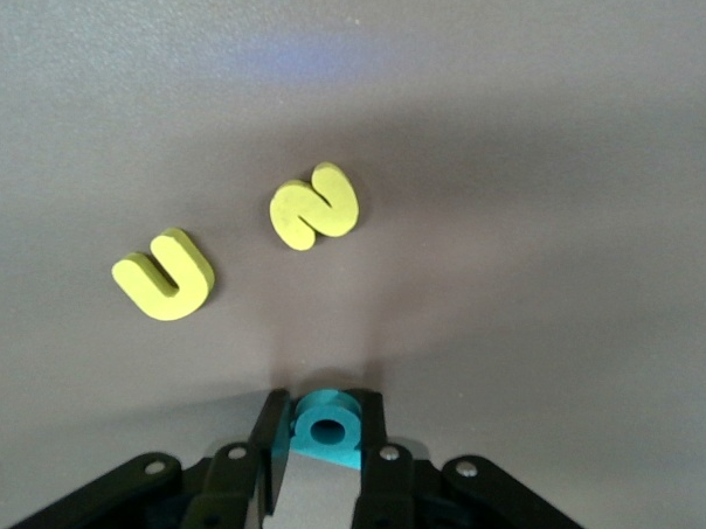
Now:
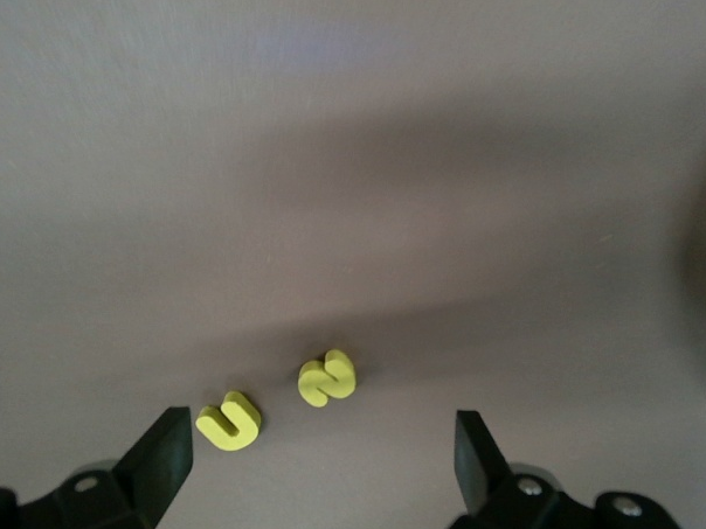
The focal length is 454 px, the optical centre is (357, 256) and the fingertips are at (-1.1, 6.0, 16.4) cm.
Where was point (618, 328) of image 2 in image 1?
out of view
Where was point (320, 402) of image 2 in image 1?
[304, 242]
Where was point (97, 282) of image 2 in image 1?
out of view
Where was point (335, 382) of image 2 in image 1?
[327, 207]
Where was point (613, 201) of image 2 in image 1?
out of view
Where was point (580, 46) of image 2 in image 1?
out of view
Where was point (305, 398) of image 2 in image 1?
[281, 235]
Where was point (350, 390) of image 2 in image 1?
[349, 224]
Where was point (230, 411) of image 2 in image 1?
[167, 256]
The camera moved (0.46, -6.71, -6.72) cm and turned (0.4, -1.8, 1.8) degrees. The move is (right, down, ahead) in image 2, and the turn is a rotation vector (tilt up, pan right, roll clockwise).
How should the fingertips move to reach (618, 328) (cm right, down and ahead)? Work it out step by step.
Match in image 1: out of view, so can't triangulate
Depth by eye ≈ 19.8 cm
Right of the camera = (x - centre x) × depth / focal length = (618 - 357) × 19.8 / 454 = 11.4 cm
Down from the camera = (y - centre y) × depth / focal length = (328 - 256) × 19.8 / 454 = 3.1 cm
From the fingertips = (right, down, depth) - fingertips = (11.4, 3.1, 19.8) - (-1.1, 6.0, 16.4) = (12.5, -2.9, 3.4) cm
Would closing now pinch that exact spot? no
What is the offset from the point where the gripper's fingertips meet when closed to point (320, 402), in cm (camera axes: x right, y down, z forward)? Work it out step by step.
Match in image 1: (304, 242)
Lens distortion: small
Corrected for the turn = (304, 242) rotated by (-0.4, 1.8, -1.8) degrees = (318, 247)
Shift in y = 247 - 402 = -155 px
Pixels from centre = 247 - 256 = -9 px
Depth = (focal length × move down - pixels from centre × move ahead) / shift = (454 × (-6.71) - (-9) × (-6.72)) / (-155) = (-3046.34 - 60.48) / (-155) = -3106.82 / (-155) = 20.0 cm
Right of the camera = (x - centre x) × depth / focal length = (320 - 357) × 20.0 / 454 = -1.6 cm
Down from the camera = (y - centre y) × depth / focal length = (402 - 256) × 20.0 / 454 = 6.4 cm
From the fingertips = (right, down, depth) - fingertips = (-1.6, 6.4, 20.0) - (-1.1, 6.0, 16.4) = (-0.5, 0.4, 3.6) cm
Would closing now pinch that exact spot? no
